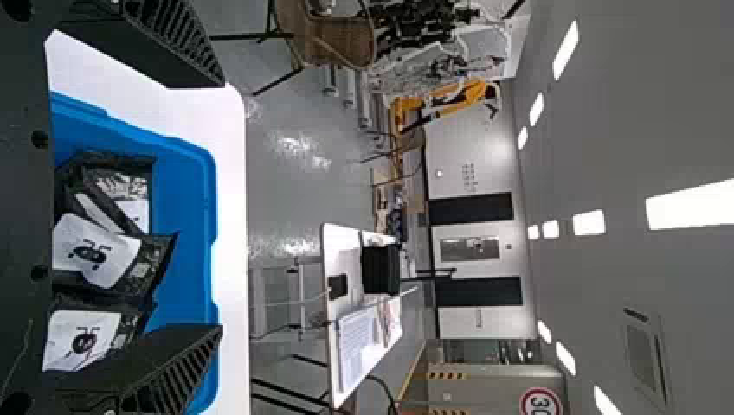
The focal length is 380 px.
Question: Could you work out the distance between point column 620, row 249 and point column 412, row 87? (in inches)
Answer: Close to 115.2 in.

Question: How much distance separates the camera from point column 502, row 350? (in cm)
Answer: It's roughly 786.7 cm from the lens.

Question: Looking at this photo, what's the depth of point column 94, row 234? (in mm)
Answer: Roughly 329 mm from the viewpoint.

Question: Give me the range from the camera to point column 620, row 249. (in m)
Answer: Around 3.853 m.

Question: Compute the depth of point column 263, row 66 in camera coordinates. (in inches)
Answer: Approximately 97.1 in.

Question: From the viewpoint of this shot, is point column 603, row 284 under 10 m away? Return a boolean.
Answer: True

